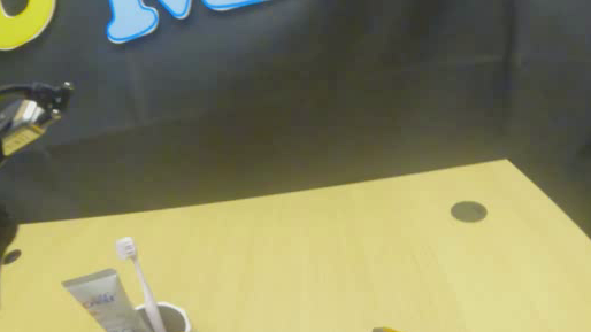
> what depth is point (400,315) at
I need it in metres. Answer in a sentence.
Seen from the camera, point (400,315) lies at a depth of 0.353 m.
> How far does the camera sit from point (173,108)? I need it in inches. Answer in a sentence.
Point (173,108) has a depth from the camera of 24.8 in.
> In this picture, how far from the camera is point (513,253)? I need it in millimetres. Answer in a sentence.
From where the picture was taken, point (513,253) is about 397 mm away.
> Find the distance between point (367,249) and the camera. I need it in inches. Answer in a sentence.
From the viewpoint of this photo, point (367,249) is 18.6 in away.
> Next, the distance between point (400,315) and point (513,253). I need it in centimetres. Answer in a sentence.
The real-world distance between point (400,315) and point (513,253) is approximately 17.8 cm.
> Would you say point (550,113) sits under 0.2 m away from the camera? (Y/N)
N
